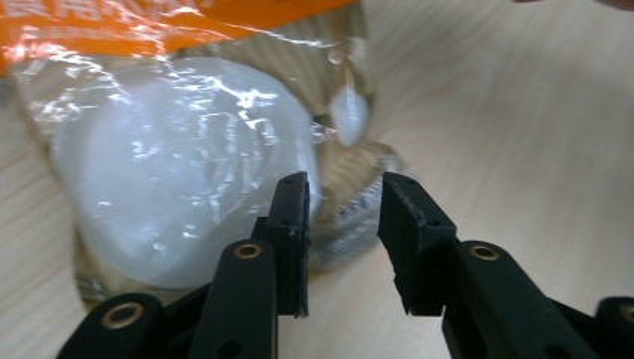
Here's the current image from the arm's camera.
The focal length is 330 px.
* **point (271,135) depth from viewpoint:** 13.5cm
* **range point (519,234) to point (266,261):** 15.4cm
* **estimated depth of point (266,261):** 6.6cm
* **depth reading for point (237,108):** 13.4cm
* **point (519,234) depth (from camera):** 16.7cm
